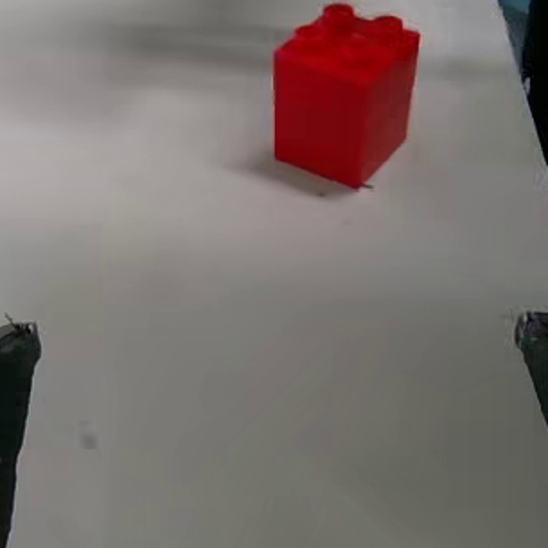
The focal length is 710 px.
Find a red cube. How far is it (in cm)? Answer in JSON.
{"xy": [347, 67], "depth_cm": 20.0}
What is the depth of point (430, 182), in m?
0.214
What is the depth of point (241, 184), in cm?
22.0
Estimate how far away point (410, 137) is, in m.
0.230
